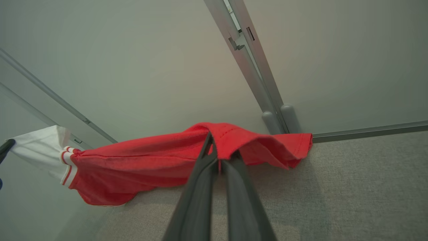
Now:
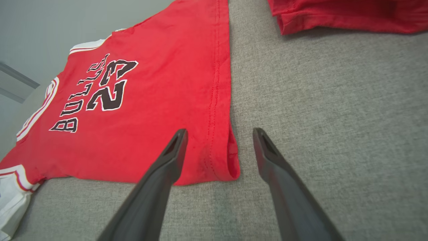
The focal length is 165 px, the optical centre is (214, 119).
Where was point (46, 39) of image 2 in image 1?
[120, 111]
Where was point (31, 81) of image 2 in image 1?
[103, 133]
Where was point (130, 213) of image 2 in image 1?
on the gripper
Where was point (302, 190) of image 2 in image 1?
on the gripper
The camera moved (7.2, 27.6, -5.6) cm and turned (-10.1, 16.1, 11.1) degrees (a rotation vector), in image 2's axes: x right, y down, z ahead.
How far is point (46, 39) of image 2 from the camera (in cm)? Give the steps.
Match in image 1: (120, 111)
Lens distortion: too large to triangulate
Depth by eye: about 63.6 cm
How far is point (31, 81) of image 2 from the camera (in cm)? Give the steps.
Match in image 1: (103, 133)
Lens distortion: too large to triangulate
Depth by eye: about 80.3 cm
